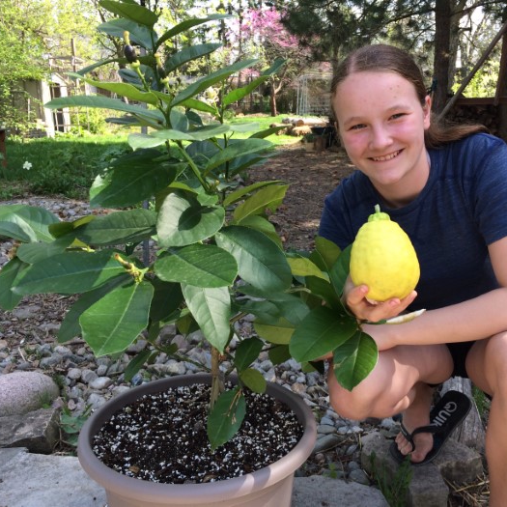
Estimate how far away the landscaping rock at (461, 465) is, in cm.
182.3
